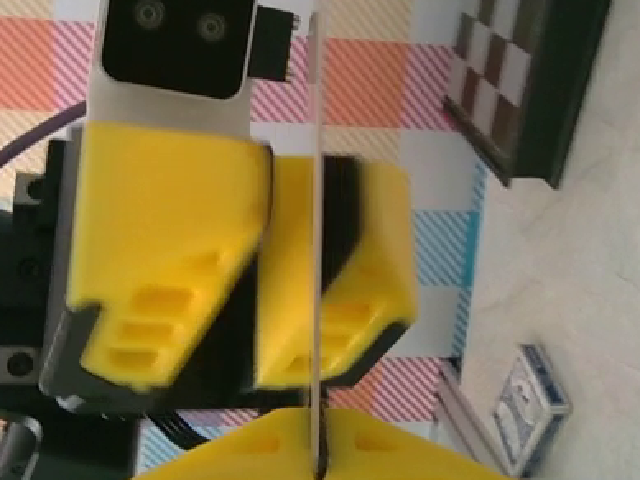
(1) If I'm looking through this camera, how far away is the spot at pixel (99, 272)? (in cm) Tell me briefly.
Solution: Estimated at 10.8 centimeters.
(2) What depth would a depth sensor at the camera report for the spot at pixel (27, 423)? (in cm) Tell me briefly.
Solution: 24.8 centimeters.
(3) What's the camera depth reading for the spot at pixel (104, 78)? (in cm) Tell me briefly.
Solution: 17.5 centimeters or so.
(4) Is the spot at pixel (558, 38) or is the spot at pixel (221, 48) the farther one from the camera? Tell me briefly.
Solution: That would be the spot at pixel (558, 38).
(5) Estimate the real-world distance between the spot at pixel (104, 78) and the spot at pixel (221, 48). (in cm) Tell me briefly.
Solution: 3.4 centimeters or so.
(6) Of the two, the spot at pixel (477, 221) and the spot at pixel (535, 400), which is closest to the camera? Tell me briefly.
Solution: Going with the spot at pixel (535, 400).
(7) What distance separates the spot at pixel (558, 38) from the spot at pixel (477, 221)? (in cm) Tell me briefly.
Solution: I get 30.1 centimeters.
